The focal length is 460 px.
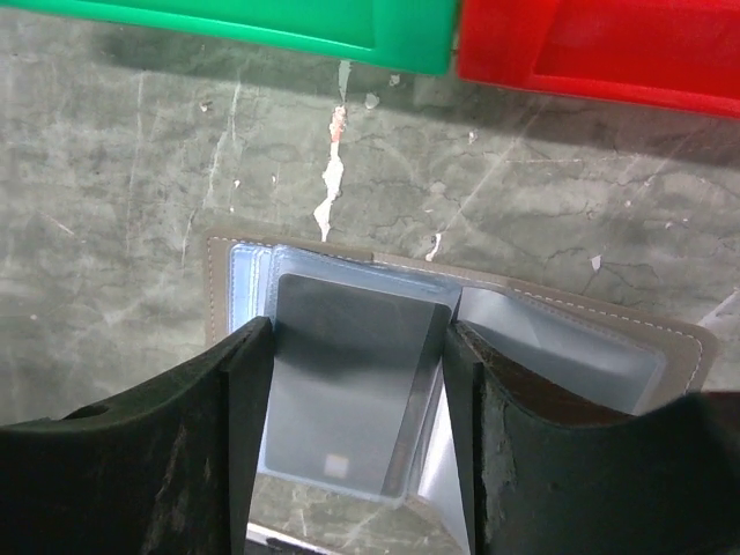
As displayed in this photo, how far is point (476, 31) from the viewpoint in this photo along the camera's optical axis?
81 millimetres

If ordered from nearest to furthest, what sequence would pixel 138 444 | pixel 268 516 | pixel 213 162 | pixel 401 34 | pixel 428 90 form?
pixel 138 444 → pixel 401 34 → pixel 428 90 → pixel 213 162 → pixel 268 516

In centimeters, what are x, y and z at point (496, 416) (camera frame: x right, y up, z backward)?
(2.2, -2.6, -8.4)

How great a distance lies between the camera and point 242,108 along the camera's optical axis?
140mm

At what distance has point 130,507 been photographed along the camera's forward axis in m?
0.061

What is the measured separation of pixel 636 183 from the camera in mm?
124

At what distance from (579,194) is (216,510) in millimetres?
120

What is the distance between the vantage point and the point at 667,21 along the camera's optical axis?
0.242ft

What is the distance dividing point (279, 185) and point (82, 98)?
7.3cm

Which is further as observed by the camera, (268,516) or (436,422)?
(268,516)

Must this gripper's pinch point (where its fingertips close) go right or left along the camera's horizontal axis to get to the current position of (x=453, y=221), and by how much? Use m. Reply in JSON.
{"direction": "right", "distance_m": 0.026}

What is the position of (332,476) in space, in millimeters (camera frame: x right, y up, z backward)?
(-18, -78, -175)

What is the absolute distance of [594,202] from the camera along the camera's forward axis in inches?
5.07

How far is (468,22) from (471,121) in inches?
1.91

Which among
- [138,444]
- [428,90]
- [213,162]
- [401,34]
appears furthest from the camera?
[213,162]

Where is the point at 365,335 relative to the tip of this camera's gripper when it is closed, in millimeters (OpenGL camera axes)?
(-1, -3, 6)

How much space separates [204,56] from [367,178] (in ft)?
0.202

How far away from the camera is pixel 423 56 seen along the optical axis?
0.091 meters

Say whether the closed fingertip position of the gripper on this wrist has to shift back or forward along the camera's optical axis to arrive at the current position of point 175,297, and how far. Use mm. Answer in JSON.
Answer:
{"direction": "forward", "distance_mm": 24}

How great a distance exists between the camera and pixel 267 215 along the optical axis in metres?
0.152

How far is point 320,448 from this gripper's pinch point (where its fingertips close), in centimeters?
5.5

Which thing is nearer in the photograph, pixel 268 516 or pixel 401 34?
pixel 401 34

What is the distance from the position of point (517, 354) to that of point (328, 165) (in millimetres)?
85

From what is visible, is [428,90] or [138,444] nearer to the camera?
[138,444]

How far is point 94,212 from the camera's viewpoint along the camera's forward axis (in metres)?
0.167

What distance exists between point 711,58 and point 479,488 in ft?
0.308

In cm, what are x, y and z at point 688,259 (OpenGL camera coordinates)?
(8.9, 0.4, -12.9)
